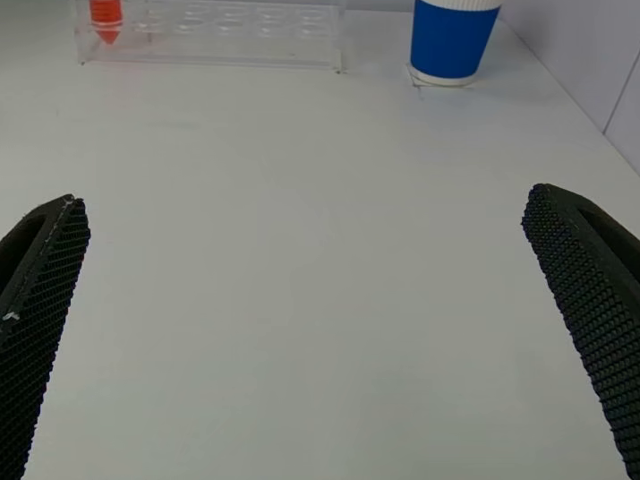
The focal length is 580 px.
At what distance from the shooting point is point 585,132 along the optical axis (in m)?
0.472

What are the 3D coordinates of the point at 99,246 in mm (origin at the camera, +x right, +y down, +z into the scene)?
(-124, 4, 316)

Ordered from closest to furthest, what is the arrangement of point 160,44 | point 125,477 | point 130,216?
1. point 125,477
2. point 130,216
3. point 160,44

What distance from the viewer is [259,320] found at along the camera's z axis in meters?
0.286

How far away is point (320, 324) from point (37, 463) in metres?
0.138

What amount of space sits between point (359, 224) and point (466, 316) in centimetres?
8.6

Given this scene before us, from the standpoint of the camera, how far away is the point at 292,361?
10.55 inches

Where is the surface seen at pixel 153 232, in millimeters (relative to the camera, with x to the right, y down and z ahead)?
(-97, -4, 330)

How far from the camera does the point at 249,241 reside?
33.1cm

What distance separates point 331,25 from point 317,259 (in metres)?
0.323

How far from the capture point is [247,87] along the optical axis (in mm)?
484

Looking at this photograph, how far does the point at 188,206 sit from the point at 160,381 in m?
0.131

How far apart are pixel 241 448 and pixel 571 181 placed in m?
0.297

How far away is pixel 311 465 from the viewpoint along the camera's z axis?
0.230 m

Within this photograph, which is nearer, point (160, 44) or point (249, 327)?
point (249, 327)

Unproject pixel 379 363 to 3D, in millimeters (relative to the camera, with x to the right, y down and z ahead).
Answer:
(26, 56, 273)

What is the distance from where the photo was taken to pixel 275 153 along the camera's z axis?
40.7cm

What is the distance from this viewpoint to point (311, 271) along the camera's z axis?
31.7 centimetres

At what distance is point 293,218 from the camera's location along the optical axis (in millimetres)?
352

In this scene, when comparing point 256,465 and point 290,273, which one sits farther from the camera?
point 290,273

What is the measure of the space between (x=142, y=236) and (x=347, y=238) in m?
0.118

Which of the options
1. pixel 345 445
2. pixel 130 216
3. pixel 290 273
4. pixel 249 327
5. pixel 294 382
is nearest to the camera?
pixel 345 445

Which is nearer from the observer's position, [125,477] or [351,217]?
[125,477]
